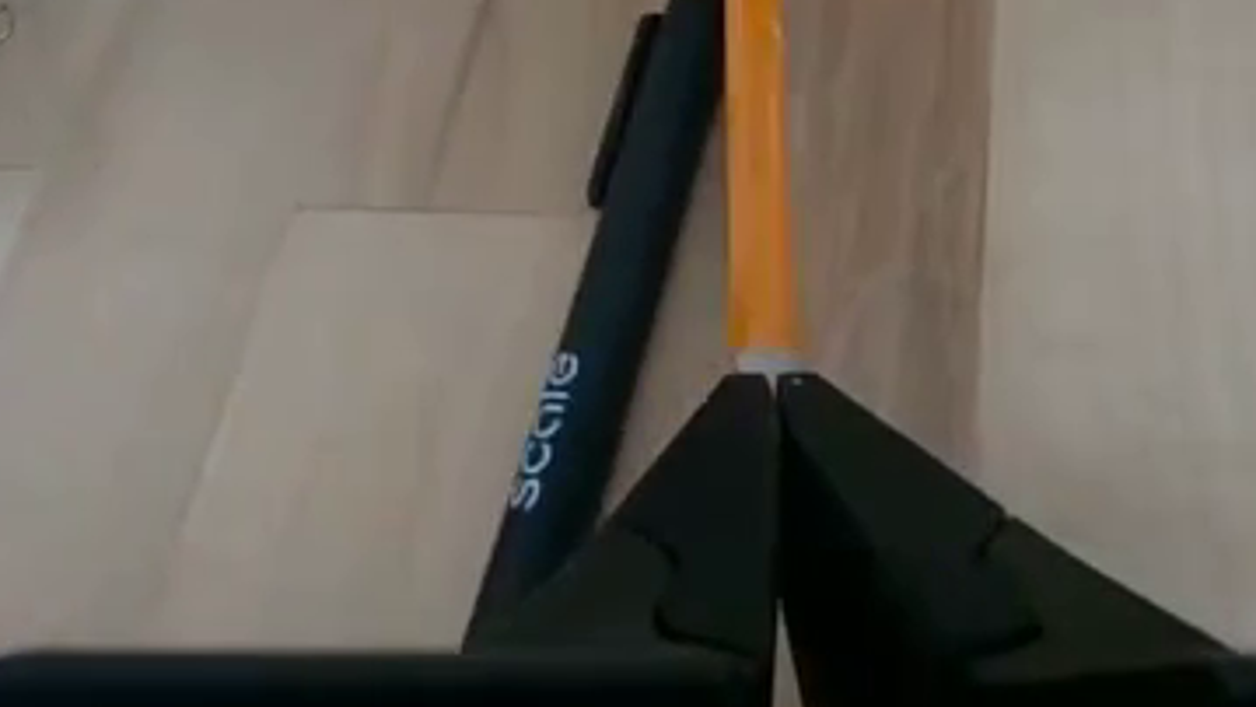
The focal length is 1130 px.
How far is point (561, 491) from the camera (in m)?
0.12
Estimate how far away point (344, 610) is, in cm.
12.8
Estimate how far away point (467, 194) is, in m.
0.15
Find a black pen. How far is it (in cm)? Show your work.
Location: (607, 379)
Edges: (582, 271), (662, 294)
Size in the image = √((662 − 582)² + (294 − 271)²) = 83 px
True size ≈ 1.0 cm
Depth = focal length × true size / size in the image = 1130 × 1.0 / 83 = 13.6 cm
